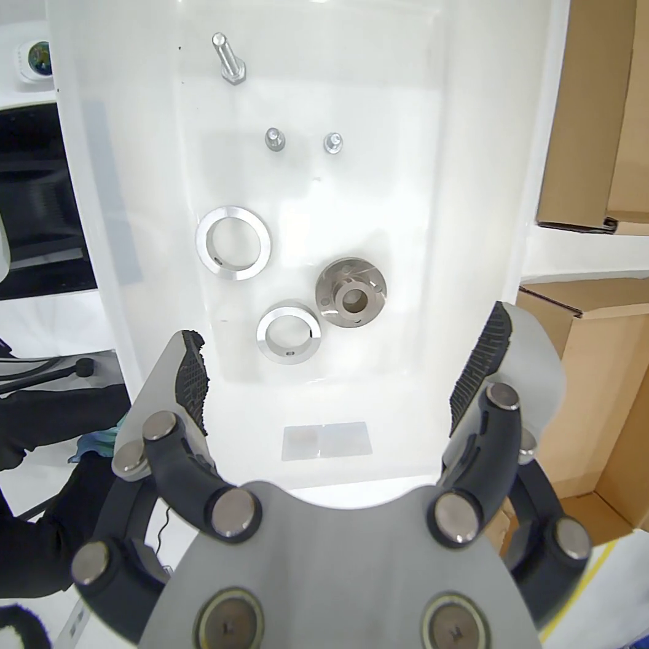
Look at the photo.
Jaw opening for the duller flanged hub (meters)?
0.055m.

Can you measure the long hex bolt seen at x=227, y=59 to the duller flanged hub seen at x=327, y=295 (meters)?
0.154m.

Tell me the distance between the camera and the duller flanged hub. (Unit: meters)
0.224m.

